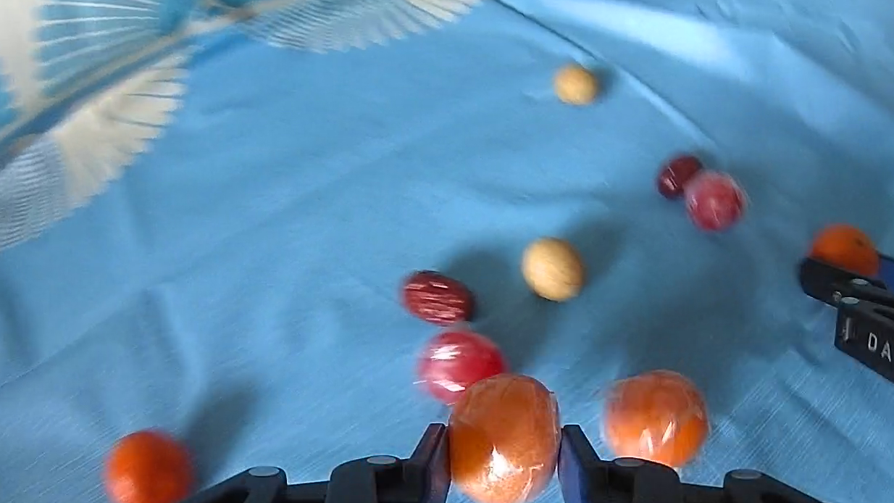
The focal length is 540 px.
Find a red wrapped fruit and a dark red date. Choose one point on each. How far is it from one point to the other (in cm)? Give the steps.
Red wrapped fruit: at (460, 364), depth: about 20.0 cm
Dark red date: at (438, 298), depth: about 22.6 cm
Difference in the image plane: about 2.8 cm
Depth difference = 22.6 - 20.0 = 2.6 cm
Distance = sqrt(difference in the image plane^2 + depth difference^2) = sqrt(2.8^2 + 2.6^2) = 3.8 cm
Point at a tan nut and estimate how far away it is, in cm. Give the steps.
Position in the image: (552, 269)
Edges: (539, 238), (566, 300)
Size in pixels = sqrt((566 - 539)^2 + (300 - 238)^2) = 68 px
True size: about 2.9 cm
Depth = focal length * true size / size in pixels = 540 * 2.9 / 68 = 23.0 cm
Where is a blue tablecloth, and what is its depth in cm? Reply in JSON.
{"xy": [232, 256], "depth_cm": 25.0}
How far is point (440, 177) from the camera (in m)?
0.281
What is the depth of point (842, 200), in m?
0.285
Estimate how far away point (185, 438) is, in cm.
19.8
